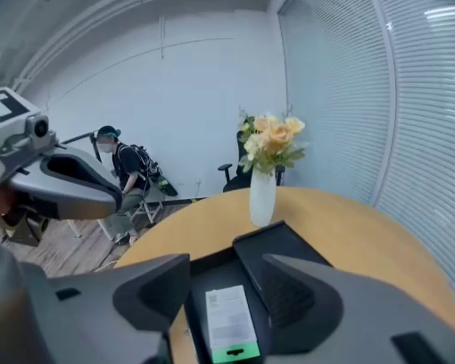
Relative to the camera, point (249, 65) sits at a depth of 1.376 m.
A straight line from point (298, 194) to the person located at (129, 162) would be 1.397 m long.
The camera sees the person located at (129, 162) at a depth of 1.108 m.
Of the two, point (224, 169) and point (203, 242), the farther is point (224, 169).
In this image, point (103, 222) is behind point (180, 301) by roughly 1.023 m.
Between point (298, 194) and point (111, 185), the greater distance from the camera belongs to point (298, 194).
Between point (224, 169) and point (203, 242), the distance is 1.167 m.
